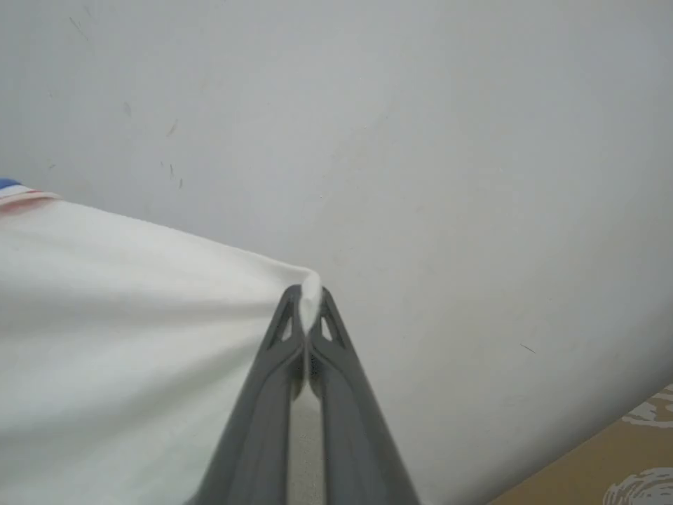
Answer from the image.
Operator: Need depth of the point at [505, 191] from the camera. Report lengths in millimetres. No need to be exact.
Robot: 503 millimeters
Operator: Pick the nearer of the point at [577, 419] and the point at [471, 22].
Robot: the point at [471, 22]
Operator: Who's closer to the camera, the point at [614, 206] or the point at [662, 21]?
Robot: the point at [662, 21]
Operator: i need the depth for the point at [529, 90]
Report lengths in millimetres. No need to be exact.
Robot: 451 millimeters
